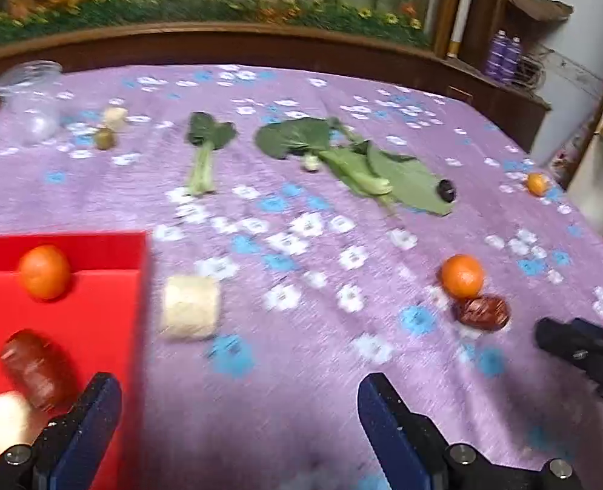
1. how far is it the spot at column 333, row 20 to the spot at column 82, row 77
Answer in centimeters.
The 3D distance between the spot at column 333, row 20 and the spot at column 82, row 77 comes to 100.1 cm.
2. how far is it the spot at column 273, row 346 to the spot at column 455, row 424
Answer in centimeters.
The 3D distance between the spot at column 273, row 346 and the spot at column 455, row 424 comes to 12.0 cm.
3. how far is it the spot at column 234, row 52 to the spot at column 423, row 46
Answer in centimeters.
The 3D distance between the spot at column 234, row 52 and the spot at column 423, row 46 comes to 75.1 cm.
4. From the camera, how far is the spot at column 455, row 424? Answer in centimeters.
The estimated depth of the spot at column 455, row 424 from the camera is 18.8 cm.
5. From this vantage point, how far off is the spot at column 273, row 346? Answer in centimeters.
The estimated depth of the spot at column 273, row 346 from the camera is 20.7 cm.
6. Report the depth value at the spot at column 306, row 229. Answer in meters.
From the viewpoint of this photo, the spot at column 306, row 229 is 0.290 m away.
